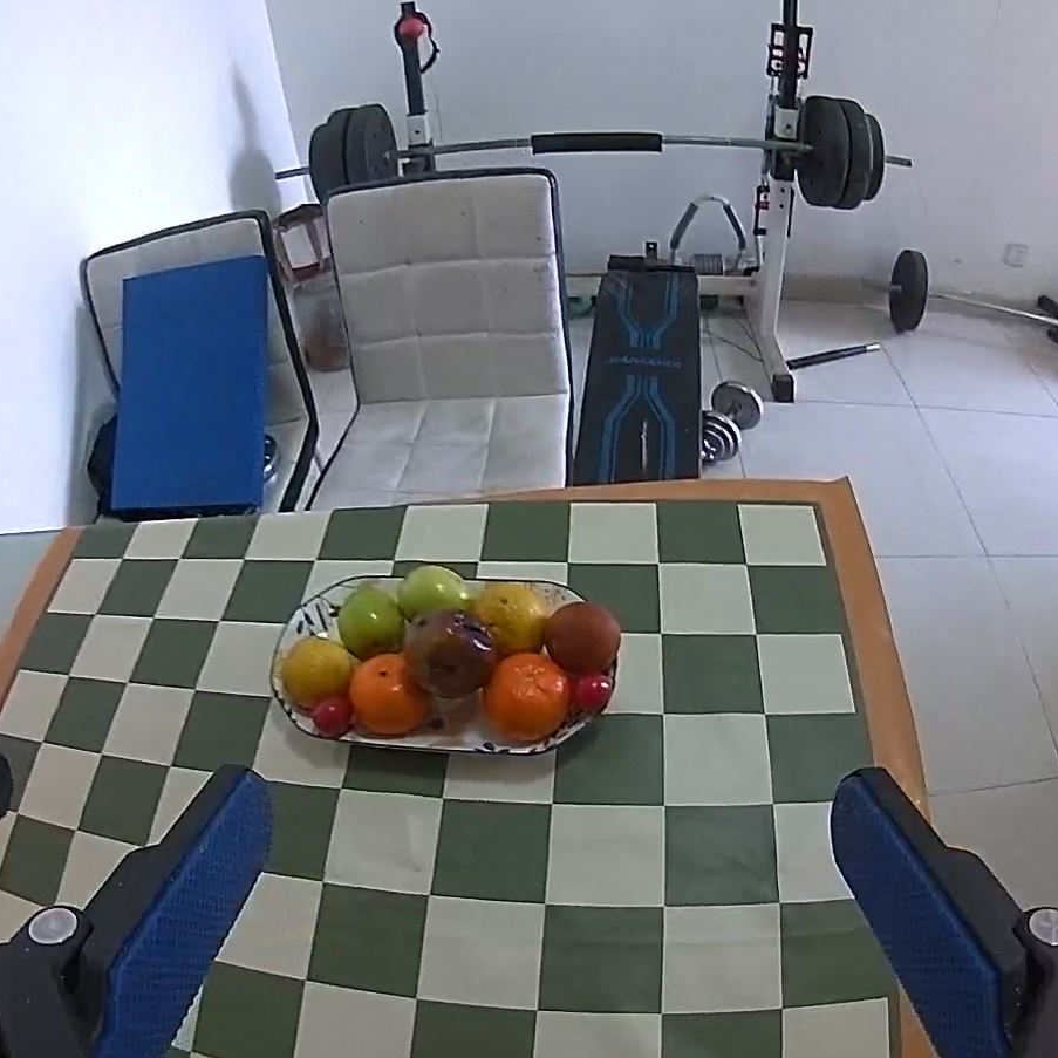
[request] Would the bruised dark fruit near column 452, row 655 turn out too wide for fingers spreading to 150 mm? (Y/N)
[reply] N
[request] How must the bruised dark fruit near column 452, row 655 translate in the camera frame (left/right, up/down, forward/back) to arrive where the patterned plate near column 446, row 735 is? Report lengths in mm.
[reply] 11 to the left; 66 down; 44 forward
